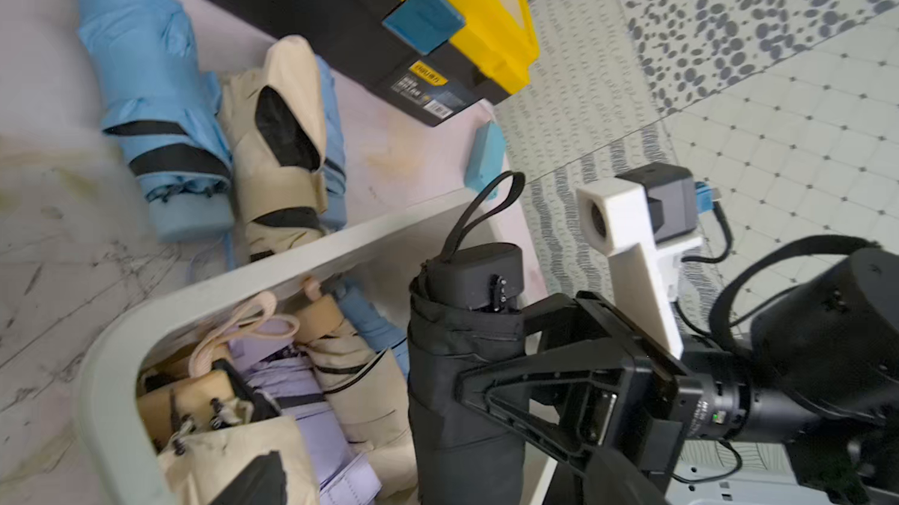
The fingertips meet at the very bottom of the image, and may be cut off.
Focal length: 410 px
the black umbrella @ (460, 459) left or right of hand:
right
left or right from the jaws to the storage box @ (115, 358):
left
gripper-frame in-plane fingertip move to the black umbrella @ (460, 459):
1.2 cm to the right and 9.7 cm down
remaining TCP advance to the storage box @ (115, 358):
3.8 cm
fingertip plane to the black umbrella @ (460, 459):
7.7 cm
